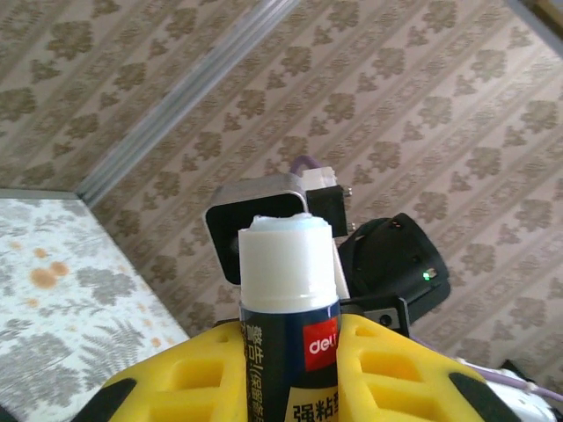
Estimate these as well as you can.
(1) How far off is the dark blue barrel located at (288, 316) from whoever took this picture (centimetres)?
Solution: Estimated at 7.4 centimetres.
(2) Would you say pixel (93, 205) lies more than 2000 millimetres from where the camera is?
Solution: No
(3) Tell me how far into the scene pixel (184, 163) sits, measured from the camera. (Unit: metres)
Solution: Its depth is about 0.793 metres.
